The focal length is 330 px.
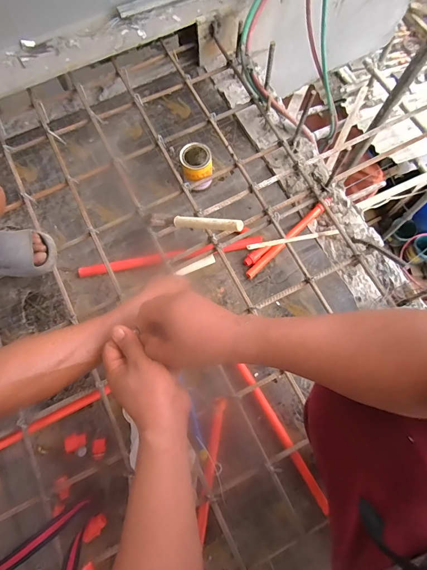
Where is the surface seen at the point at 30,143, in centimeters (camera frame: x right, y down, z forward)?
(-57.1, -44.4, 102.8)

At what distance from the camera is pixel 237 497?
729 millimetres

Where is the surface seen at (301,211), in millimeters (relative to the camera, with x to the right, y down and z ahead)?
(250, -210, 935)

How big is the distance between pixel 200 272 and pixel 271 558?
65.5 cm

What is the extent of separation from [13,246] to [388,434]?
847mm

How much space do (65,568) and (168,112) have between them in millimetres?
1227

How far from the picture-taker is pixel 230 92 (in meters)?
1.075

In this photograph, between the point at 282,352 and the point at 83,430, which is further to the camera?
the point at 83,430

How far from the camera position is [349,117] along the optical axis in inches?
92.93

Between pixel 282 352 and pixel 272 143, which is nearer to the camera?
pixel 282 352

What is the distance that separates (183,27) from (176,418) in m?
1.133

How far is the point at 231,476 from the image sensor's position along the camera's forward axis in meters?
0.736

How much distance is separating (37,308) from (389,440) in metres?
0.840

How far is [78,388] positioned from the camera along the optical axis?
0.806 m

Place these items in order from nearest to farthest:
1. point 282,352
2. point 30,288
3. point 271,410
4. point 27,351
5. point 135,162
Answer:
point 282,352 < point 27,351 < point 271,410 < point 30,288 < point 135,162

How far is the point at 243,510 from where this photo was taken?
725mm

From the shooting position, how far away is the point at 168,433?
369 millimetres

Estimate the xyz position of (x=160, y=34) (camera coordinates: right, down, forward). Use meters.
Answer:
(-0.163, -0.767, 1.005)

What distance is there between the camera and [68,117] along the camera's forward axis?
3.560 feet

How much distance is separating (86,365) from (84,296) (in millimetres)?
486

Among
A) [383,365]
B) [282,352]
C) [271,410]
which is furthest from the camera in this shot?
[271,410]

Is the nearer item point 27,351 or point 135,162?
point 27,351

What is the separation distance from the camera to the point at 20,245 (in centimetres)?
80.4
